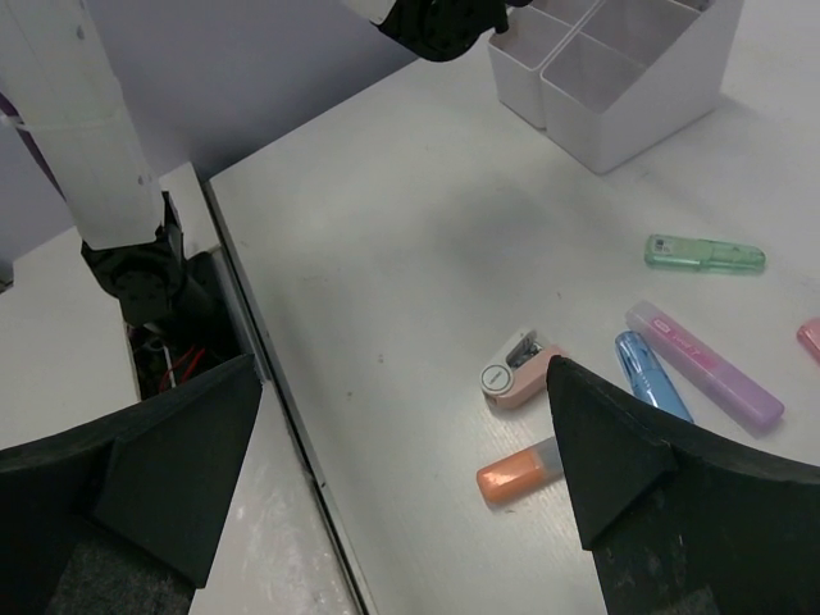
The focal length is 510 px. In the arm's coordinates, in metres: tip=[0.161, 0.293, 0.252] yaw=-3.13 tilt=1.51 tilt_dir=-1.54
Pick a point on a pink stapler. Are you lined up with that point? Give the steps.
Pink stapler: at (514, 377)
Spot straight below the gripper: (513, 538)
Offset right in the image ≈ 0.015 m
Offset up in the image ≈ 0.103 m
Image right, in the arm's axes = (cos(yaw), sin(yaw)) = (cos(-3.13), sin(-3.13)) = (-1.000, -0.012)
Image up, in the arm's axes = (-sin(yaw), cos(yaw)) = (0.012, -1.000)
Move = offset right · image right + offset up · image up = 0.015 · (-1.000, -0.012) + 0.103 · (0.012, -1.000) = (-0.014, -0.103) m
New position = tip + move = (0.161, 0.293) + (-0.014, -0.103) = (0.147, 0.190) m
Distance to move = √((-0.014)² + (-0.103)²) = 0.104 m
Lined up (within 0.02 m)? 0.104 ≥ 0.02, so no
